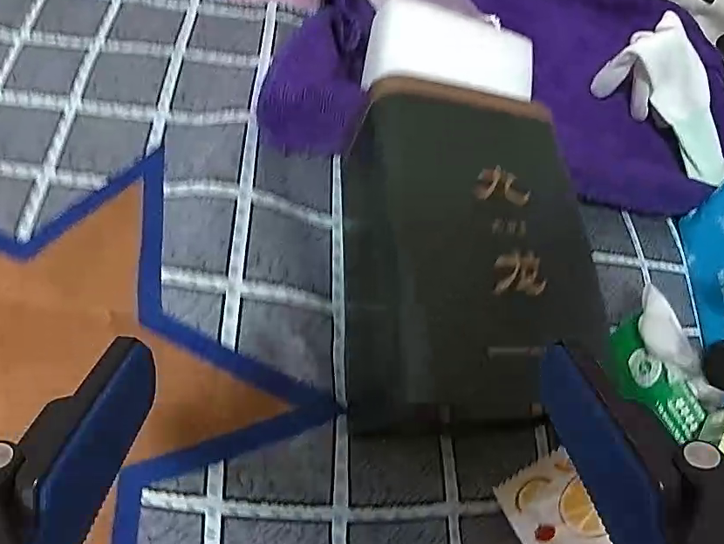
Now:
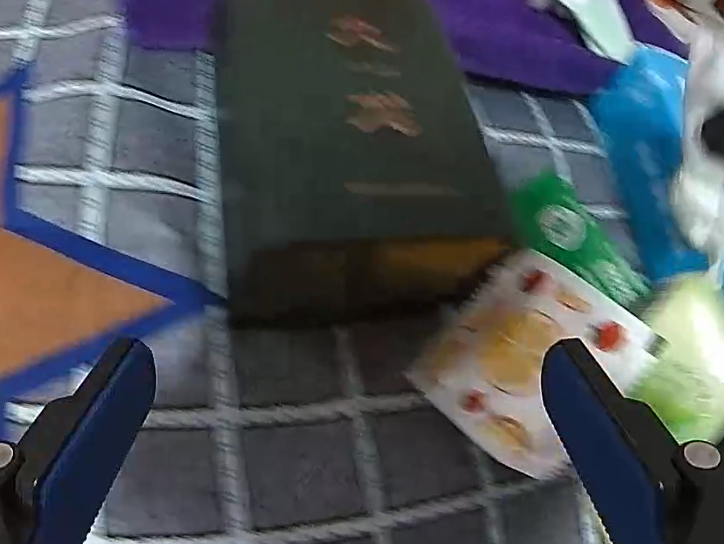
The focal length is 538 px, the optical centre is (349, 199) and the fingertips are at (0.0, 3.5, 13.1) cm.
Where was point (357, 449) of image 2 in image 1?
out of view
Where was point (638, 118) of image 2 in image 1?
out of view
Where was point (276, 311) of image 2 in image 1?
[390, 421]
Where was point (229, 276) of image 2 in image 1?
[348, 384]
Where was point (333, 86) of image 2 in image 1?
[471, 243]
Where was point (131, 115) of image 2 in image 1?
[267, 223]
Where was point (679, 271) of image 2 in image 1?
out of view
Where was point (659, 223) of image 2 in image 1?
out of view
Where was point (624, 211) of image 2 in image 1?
[699, 332]
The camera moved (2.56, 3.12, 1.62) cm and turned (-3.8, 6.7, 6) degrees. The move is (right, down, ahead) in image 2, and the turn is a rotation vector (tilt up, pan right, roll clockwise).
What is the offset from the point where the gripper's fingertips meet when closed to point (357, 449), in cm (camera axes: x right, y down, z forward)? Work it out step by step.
Match in image 1: out of view, so can't triangulate
Depth ~ 15.7 cm
Right of the camera ~ 0.2 cm
Down from the camera ~ 7.9 cm
Offset = (right, down, depth) - fingertips = (0.2, 7.9, 15.7) - (0.0, 3.5, 13.1) = (0.2, 4.4, 2.6) cm
Between the fingers? no
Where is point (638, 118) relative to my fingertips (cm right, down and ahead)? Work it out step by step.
Match in image 1: out of view, so can't triangulate
Depth ~ 25.2 cm
Right of the camera ~ 15.2 cm
Down from the camera ~ -4.3 cm
Offset = (right, down, depth) - fingertips = (15.2, -4.3, 25.2) - (0.0, 3.5, 13.1) = (15.2, -7.8, 12.1) cm
Between the fingers? no
